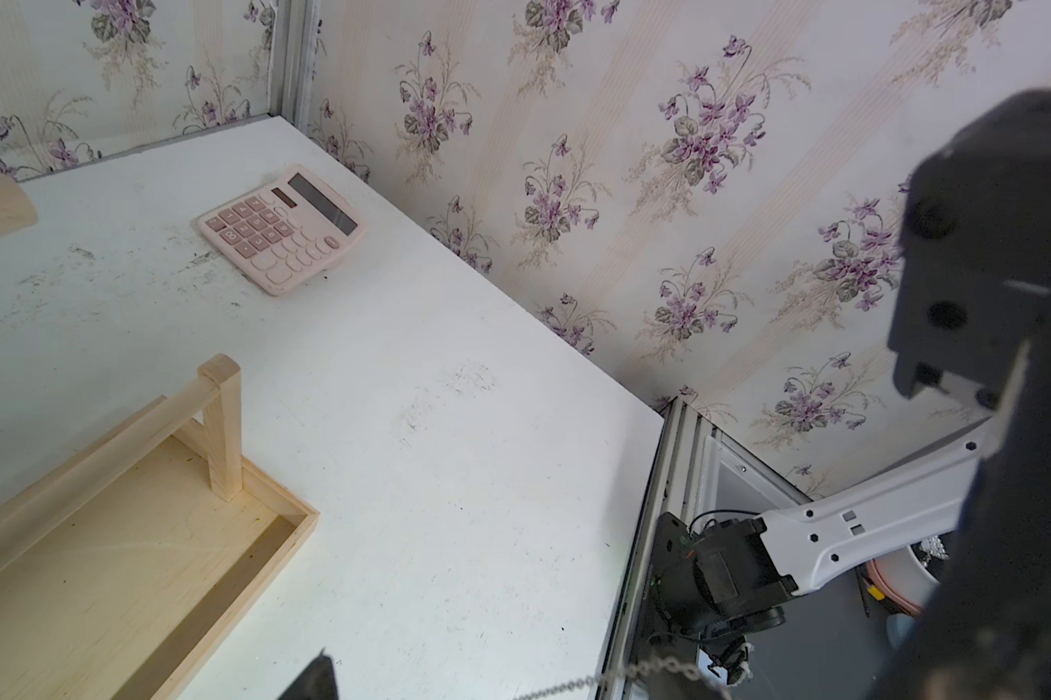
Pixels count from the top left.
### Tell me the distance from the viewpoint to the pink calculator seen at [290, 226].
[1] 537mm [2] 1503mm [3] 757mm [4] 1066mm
1

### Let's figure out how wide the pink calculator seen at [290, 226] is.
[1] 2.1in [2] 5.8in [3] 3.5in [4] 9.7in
2

